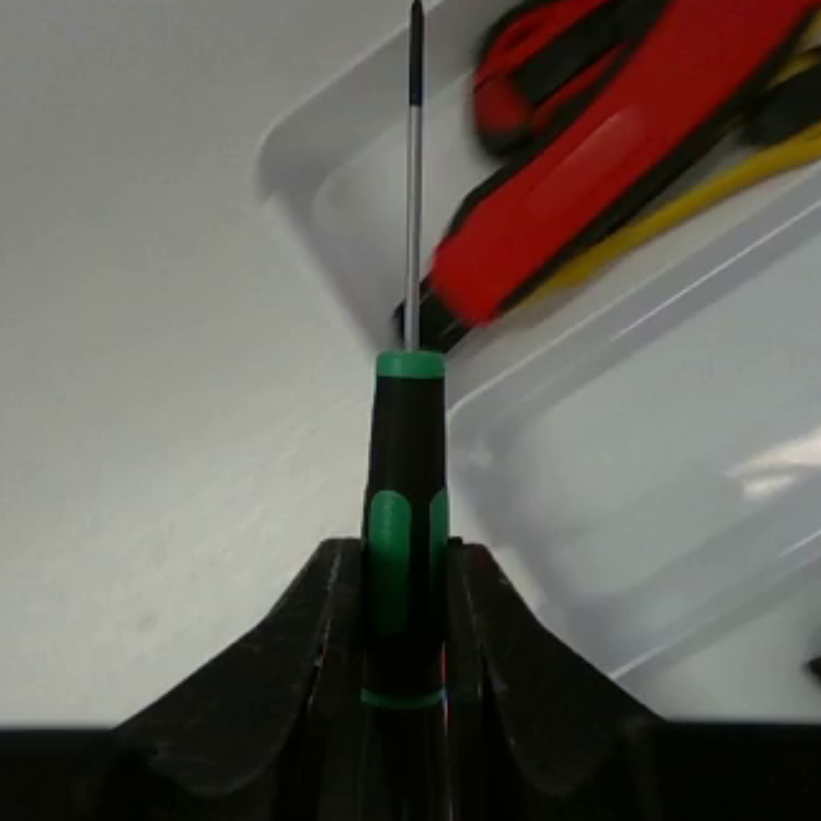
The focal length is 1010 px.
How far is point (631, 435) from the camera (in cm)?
27.7
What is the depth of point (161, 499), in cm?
31.4
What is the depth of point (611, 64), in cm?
26.7
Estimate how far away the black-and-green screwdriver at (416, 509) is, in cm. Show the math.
Real size ≈ 1.1 cm
Edge pixels: (367, 508), (446, 511)
Size in the image = √((446 − 367)² + (511 − 508)²) = 79 px
Distance = focal length × real size / size in the image = 1010 × 1.1 / 79 = 14.1 cm
